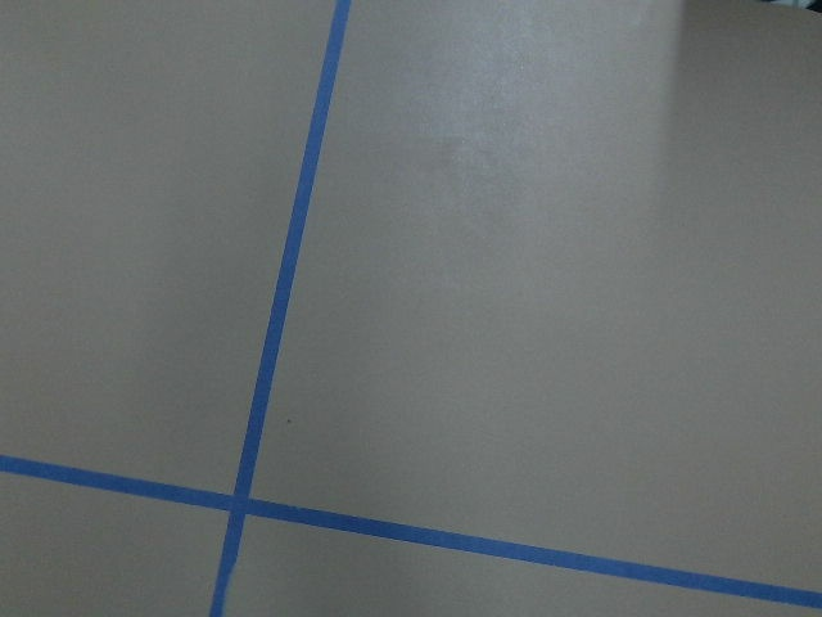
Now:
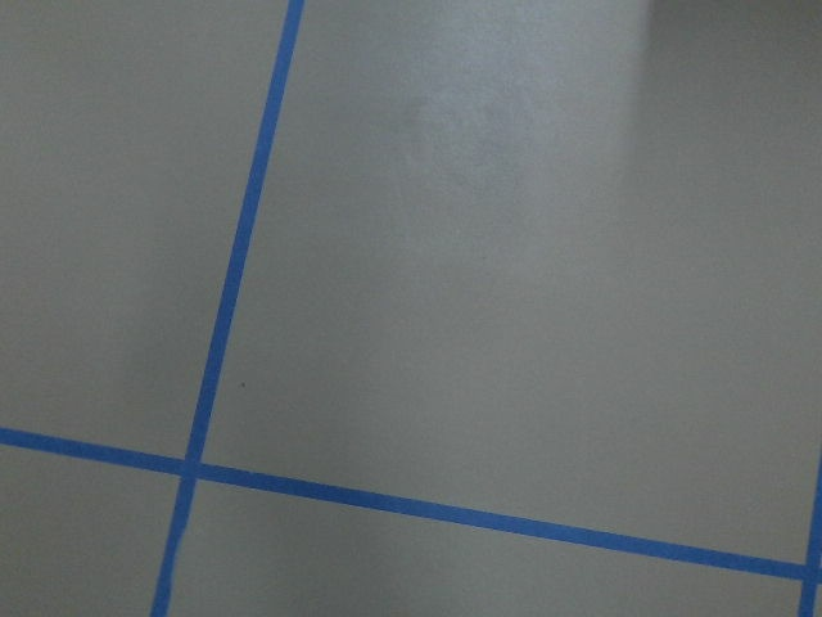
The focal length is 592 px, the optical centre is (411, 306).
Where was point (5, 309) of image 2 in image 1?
[56, 349]
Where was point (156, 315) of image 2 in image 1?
[202, 354]
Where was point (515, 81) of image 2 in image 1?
[548, 121]
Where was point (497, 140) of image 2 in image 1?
[531, 179]
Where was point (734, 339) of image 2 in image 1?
[763, 371]
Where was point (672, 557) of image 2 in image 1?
[707, 584]
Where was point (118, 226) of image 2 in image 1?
[165, 268]
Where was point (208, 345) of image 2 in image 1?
[254, 382]
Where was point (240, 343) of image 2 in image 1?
[285, 380]
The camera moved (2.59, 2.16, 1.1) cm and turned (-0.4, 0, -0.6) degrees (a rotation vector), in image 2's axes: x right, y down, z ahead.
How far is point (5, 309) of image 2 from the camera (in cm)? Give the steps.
Match in image 1: (56, 349)
Lens distortion: small
Corrected for the turn = (56, 349) rotated by (0.4, 0, 0.6) degrees = (56, 341)
Shift in x = 56 - 5 = 51 px
Pixels from centre = 56 - 411 = -355 px
Depth = (focal length * move right - pixels from centre * move ahead) / shift = (592 * 2.59 - (-355) * 1.1) / 51 = (1533.28 - (-390.5)) / 51 = 1923.78 / 51 = 37.7 cm
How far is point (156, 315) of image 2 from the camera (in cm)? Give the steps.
Match in image 1: (202, 354)
Lens distortion: small
Corrected for the turn = (202, 354) rotated by (0.4, 0, 0.6) degrees = (202, 348)
Shift in x = 202 - 156 = 46 px
Pixels from centre = 202 - 411 = -209 px
Depth = (focal length * move right - pixels from centre * move ahead) / shift = (592 * 2.59 - (-209) * 1.1) / 46 = (1533.28 - (-229.9)) / 46 = 1763.18 / 46 = 38.3 cm
